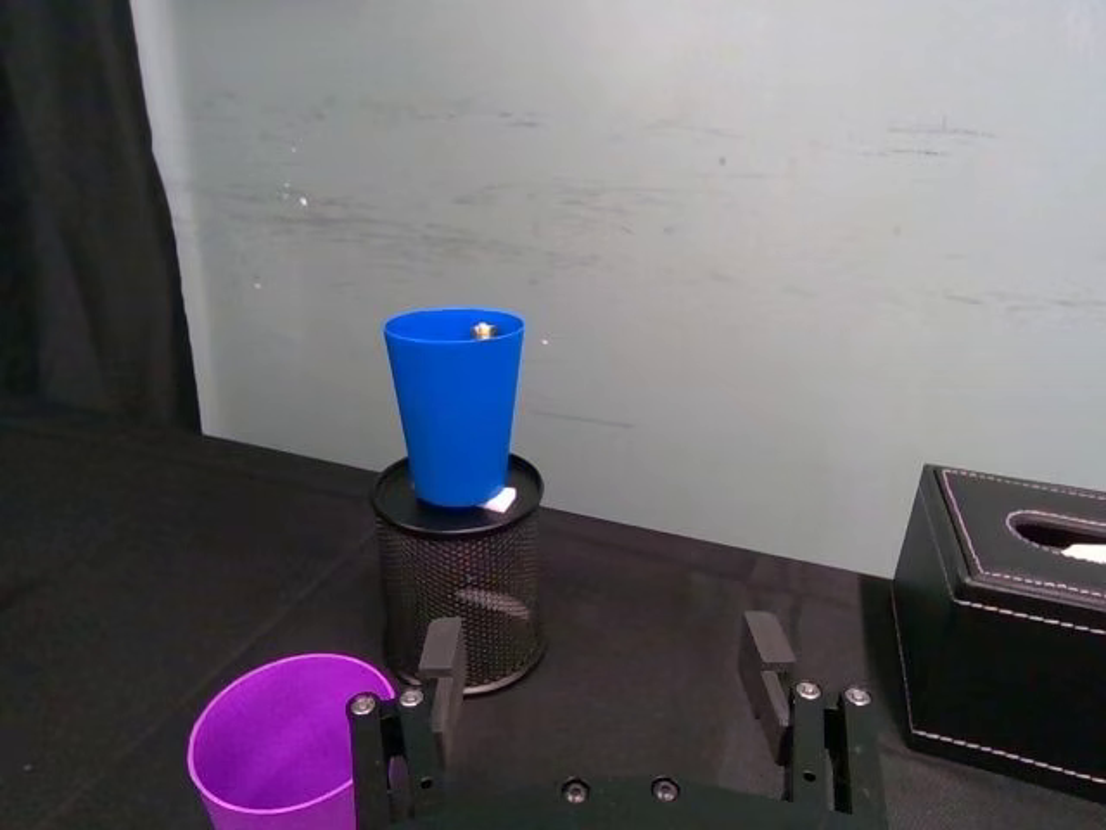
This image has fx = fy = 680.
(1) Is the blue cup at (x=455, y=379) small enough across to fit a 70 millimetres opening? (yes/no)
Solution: yes
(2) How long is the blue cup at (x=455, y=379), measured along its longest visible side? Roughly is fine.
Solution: roughly 95 millimetres
